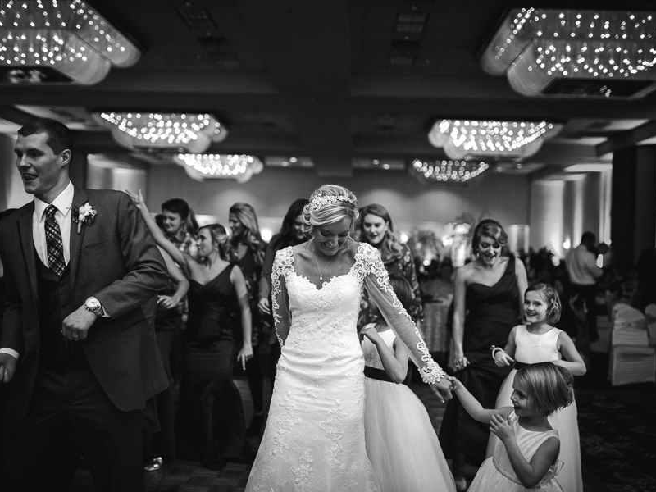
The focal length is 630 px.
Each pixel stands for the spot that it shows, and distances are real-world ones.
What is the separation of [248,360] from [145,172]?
1658cm

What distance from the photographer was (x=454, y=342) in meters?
3.97

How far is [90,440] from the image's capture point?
2.20m

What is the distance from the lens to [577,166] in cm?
1678

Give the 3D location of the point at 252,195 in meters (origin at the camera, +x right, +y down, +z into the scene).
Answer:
(-2.43, -1.63, 20.24)

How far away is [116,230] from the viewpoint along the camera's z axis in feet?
7.57

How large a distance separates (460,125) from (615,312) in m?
4.07

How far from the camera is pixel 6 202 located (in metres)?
13.5

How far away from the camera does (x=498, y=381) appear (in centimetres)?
385

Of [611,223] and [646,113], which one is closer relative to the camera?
[646,113]

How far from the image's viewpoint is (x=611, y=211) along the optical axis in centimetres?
1307

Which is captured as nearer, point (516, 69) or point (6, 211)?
point (6, 211)

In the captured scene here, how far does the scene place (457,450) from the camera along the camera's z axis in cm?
376

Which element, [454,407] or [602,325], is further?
[602,325]

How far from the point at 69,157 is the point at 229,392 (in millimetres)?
2309

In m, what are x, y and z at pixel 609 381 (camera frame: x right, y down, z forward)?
(3.21, 1.55, 7.18)

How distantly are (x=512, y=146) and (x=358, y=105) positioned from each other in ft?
9.27

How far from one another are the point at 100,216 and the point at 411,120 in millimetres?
10739

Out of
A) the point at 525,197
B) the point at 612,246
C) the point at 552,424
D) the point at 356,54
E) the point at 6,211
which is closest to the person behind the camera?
the point at 552,424

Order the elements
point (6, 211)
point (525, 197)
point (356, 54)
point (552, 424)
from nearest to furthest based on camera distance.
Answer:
point (552, 424)
point (6, 211)
point (356, 54)
point (525, 197)

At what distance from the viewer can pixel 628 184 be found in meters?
12.7

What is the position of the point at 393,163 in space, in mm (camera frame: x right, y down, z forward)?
(1910, -2416, 18386)

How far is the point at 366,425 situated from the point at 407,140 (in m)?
12.4
